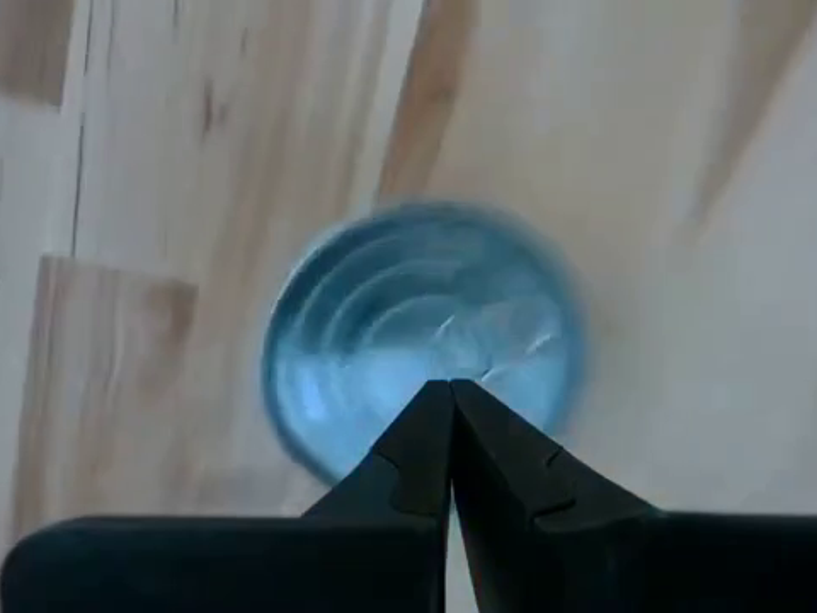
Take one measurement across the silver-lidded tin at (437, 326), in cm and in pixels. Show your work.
True span ≈ 10.3 cm
Edge pixels: (263, 368), (574, 294)
Apparent span = √((574 - 263)² + (368 - 294)²) = 320 px
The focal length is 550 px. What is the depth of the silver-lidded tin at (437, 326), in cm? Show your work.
Depth = focal length · true span / apparent span = 550 · 10.3 / 320 = 17.7 cm
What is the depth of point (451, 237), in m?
0.170
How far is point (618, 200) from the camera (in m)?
0.175
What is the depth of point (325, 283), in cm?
16.7
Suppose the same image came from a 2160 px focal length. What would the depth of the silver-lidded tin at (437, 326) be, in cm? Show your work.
Depth = focal length · true span / apparent span = 2160 · 10.3 / 320 = 69.5 cm
